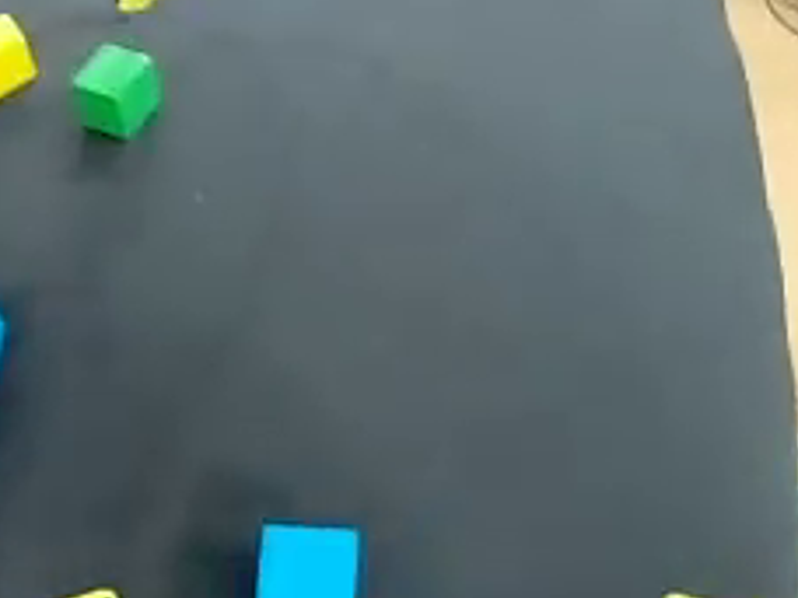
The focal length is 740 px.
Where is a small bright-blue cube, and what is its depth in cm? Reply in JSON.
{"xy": [309, 564], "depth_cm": 22.0}
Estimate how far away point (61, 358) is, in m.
0.277
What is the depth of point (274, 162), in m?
0.330
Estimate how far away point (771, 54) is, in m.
1.589
